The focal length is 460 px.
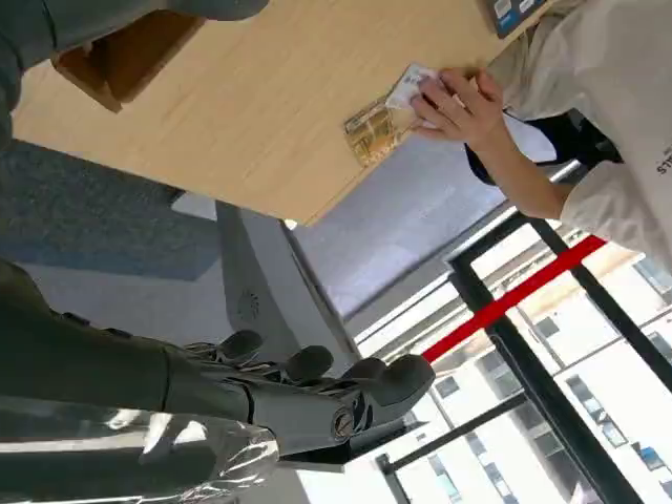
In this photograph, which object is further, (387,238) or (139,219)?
(387,238)

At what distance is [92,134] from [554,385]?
3301mm

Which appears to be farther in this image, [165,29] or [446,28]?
[446,28]

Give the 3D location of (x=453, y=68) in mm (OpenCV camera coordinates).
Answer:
(136, -214, 538)

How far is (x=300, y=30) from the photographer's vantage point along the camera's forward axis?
38.9 cm

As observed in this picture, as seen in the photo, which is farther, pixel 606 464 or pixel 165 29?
pixel 606 464

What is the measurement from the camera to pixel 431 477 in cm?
364.6

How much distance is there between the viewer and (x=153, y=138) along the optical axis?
40.0 centimetres

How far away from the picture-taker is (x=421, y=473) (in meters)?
3.691

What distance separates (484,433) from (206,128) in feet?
11.884

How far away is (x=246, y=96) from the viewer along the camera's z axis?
0.415 metres

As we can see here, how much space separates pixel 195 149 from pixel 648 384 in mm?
3387

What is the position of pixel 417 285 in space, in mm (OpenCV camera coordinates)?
(619, 255, 3533)

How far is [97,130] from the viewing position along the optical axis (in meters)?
0.364

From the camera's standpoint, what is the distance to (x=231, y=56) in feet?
1.227

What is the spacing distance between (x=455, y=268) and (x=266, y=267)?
7.967 ft

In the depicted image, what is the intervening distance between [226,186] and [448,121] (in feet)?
0.922

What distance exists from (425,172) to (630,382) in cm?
198.7

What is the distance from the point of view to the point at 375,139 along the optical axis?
0.563 meters

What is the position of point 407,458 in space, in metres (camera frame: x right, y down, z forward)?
(0.592, 1.716, 3.786)

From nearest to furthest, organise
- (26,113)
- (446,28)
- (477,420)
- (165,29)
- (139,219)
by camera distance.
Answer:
1. (165,29)
2. (26,113)
3. (446,28)
4. (139,219)
5. (477,420)

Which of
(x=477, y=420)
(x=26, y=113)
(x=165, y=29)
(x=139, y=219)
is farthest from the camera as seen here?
(x=477, y=420)

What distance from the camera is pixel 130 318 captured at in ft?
6.732
